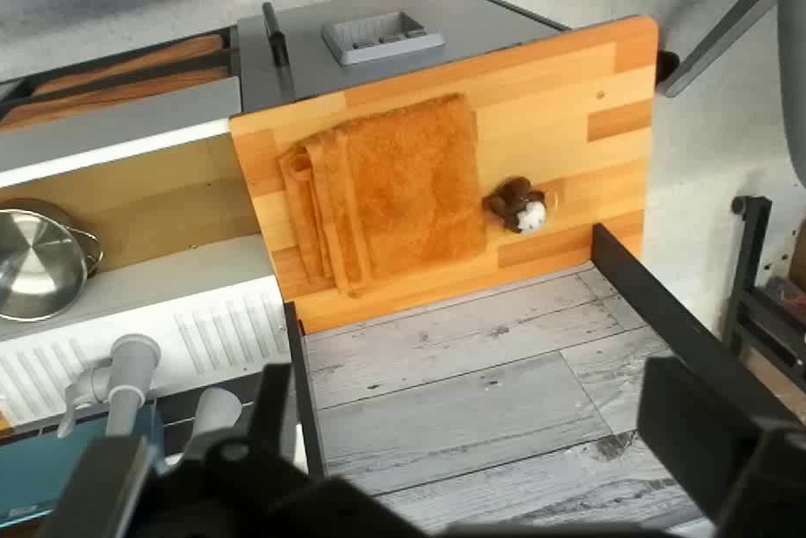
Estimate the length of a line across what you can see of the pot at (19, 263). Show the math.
Physical size ≈ 11.3 cm
Edges: (0, 318), (39, 214)
Size in the image = √((39 - 0)² + (318 - 214)²) = 111 px
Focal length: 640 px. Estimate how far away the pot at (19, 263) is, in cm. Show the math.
Distance from the camera = focal length × physical size / size in the image = 640 × 11.3 / 111 = 65.2 cm
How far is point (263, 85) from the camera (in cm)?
63.5
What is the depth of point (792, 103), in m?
0.723
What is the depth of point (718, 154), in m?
1.218
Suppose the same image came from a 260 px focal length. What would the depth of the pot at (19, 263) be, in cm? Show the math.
Distance from the camera = focal length × physical size / size in the image = 260 × 11.3 / 111 = 26.5 cm
